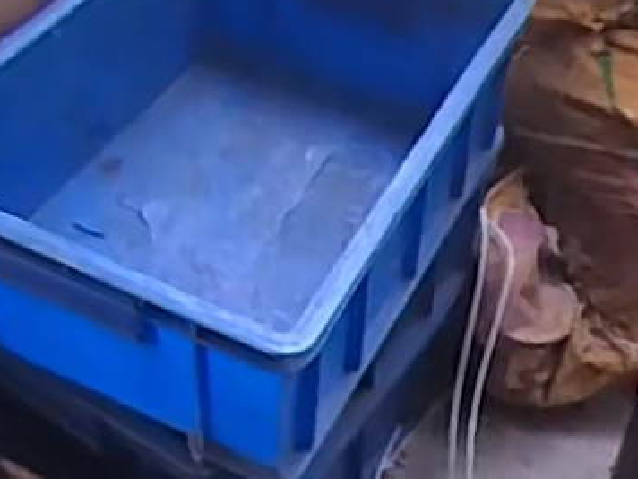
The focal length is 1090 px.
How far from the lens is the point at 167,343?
0.640 meters

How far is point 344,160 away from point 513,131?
23.6 cm

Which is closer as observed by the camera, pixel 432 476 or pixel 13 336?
pixel 13 336

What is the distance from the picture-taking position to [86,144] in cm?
86.3

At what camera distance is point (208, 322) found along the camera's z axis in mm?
601

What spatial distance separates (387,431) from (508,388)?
124 millimetres

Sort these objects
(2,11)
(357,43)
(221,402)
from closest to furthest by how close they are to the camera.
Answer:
(221,402)
(2,11)
(357,43)

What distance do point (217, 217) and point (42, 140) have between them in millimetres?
140

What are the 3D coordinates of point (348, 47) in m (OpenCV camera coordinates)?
(0.027, -0.172, 0.977)

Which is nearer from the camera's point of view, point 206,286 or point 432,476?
point 206,286

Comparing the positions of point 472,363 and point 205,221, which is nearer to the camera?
point 205,221

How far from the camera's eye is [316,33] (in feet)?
3.201

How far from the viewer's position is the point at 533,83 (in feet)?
3.379

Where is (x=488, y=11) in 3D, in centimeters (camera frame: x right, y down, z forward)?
(13.3, -17.9, 84.3)

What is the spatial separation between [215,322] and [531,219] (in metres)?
0.513

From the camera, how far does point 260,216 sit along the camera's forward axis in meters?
0.857

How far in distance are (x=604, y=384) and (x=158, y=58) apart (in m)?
0.517

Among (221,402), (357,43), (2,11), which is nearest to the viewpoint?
(221,402)

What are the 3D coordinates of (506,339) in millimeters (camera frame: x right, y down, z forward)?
(169, 91, 982)

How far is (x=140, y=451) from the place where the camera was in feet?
2.416

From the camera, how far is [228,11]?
37.59 inches

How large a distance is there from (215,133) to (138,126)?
0.068 m

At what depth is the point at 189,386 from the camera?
0.661m
